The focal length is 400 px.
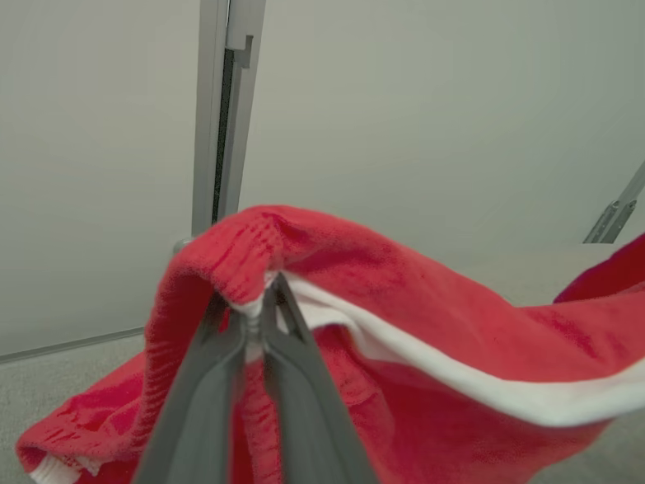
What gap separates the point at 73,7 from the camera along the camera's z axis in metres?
0.285

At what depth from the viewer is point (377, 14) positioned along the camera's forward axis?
1.391 ft

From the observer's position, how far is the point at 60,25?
0.937 feet

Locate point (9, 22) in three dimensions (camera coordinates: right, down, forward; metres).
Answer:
(-0.232, -0.165, 0.267)

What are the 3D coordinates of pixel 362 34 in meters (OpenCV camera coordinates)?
(0.041, -0.214, 0.428)

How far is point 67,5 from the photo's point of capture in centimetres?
28.2

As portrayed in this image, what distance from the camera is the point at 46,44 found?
11.31 inches

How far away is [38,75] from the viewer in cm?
29.4

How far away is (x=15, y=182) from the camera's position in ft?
1.068

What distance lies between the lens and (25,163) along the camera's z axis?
32.2cm

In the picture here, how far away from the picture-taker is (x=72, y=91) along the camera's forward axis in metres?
0.314
